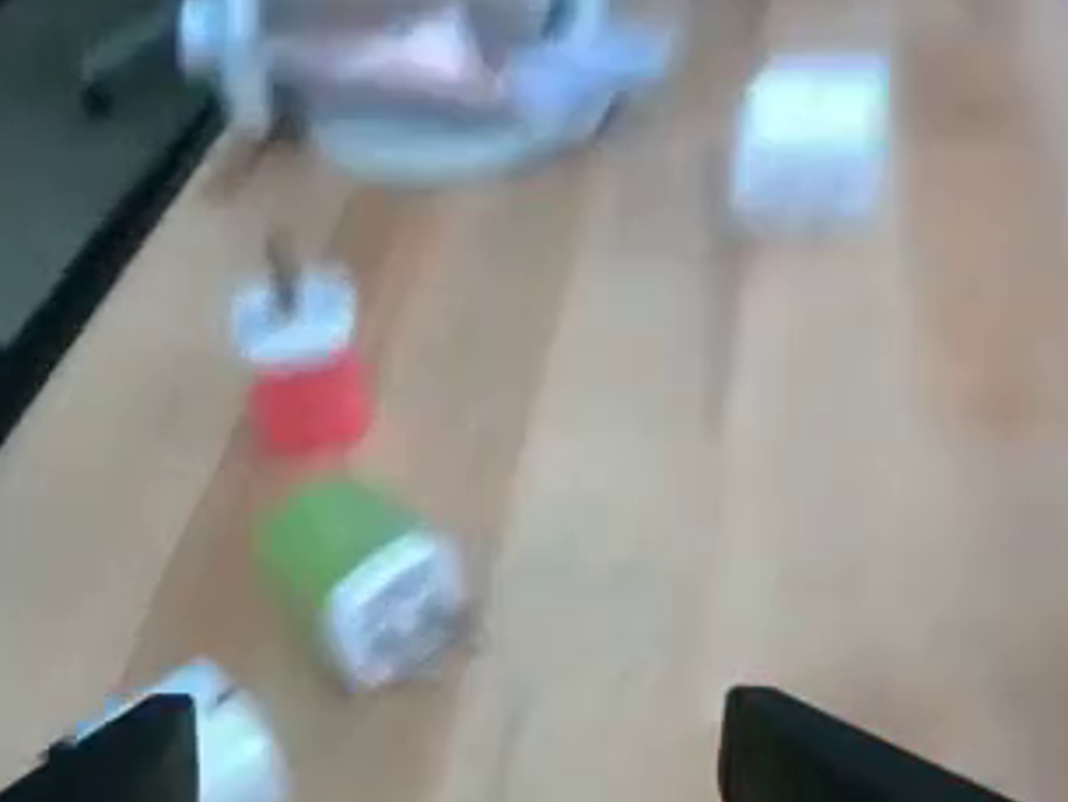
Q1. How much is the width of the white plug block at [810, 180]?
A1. I'd estimate 4.2 cm.

